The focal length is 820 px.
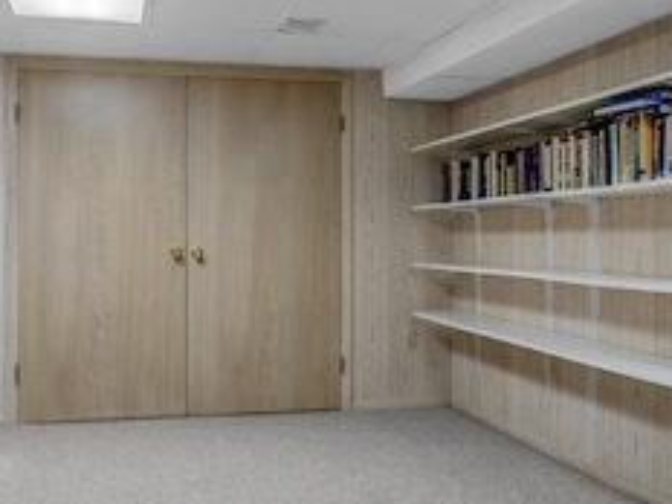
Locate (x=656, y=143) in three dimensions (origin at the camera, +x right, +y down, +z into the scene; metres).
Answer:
(1.27, -0.43, 3.25)

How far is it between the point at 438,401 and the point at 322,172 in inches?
68.5

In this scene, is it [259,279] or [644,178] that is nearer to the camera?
[644,178]

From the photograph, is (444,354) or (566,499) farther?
(444,354)

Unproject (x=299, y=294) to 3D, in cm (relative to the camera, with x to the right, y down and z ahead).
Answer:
(-24, 27, 537)

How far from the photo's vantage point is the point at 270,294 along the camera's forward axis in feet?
17.5

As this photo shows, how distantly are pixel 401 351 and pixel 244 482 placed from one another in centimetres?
194

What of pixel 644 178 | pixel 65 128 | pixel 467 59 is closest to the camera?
pixel 644 178

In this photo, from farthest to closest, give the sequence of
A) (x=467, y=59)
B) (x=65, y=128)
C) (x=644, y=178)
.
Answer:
(x=65, y=128) → (x=467, y=59) → (x=644, y=178)

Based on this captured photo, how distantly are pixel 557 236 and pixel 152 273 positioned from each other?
2.48 m

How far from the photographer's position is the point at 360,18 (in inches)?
162

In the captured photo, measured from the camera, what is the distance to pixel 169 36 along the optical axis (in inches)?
175

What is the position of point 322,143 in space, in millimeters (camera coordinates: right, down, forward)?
(-90, -721, 5384)

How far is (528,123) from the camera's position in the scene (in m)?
4.26

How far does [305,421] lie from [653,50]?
9.56 feet

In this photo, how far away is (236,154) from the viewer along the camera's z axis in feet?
17.2

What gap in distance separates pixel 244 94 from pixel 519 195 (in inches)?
78.3

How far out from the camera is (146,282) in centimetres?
513

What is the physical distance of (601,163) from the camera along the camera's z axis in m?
3.62

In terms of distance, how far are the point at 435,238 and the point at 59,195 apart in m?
2.48

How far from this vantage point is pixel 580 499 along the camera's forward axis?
3593mm

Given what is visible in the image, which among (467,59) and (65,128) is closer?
(467,59)

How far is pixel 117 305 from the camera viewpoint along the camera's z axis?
5.09 m
